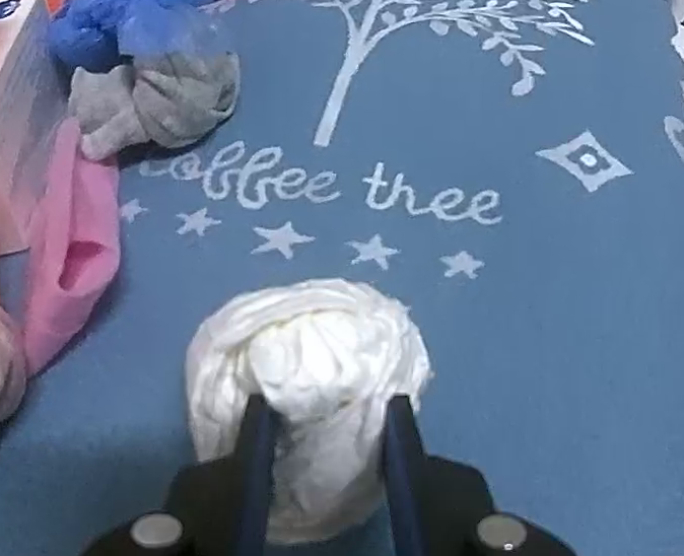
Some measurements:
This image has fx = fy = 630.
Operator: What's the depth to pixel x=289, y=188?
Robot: The depth is 209 millimetres.
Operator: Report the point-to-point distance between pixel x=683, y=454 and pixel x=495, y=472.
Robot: They're about 53 millimetres apart.
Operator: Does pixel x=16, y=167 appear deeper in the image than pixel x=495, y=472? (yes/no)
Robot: Yes
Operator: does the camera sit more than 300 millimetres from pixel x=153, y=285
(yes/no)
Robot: No
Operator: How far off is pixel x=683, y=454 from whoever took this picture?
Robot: 144 millimetres, roughly.
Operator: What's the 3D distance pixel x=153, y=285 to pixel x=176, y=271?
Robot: Roughly 8 millimetres in a straight line.
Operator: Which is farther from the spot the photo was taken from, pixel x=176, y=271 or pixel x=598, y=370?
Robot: Pixel x=176, y=271 is the more distant one.
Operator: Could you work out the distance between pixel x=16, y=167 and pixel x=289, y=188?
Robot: It comes to 96 millimetres.
